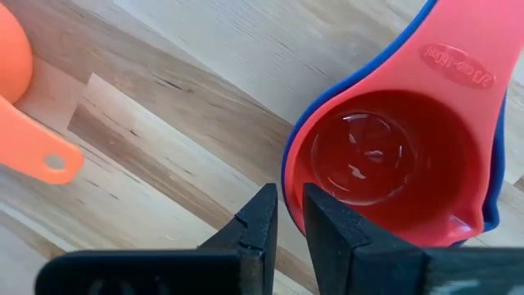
If this image were projected onto a thin screen and watched from in front of the screen, would the red measuring cup near (x=391, y=144) appear to the right or left of the handle near (x=31, y=144)?
Answer: right
Would a sideways shift to the camera's right take the gripper toward or away from the handle near (x=31, y=144)?
Answer: away from
If the camera rolled a full turn around its lens axis, which side of the image would the red measuring cup near (x=391, y=144) be on, left or right?
Answer: right
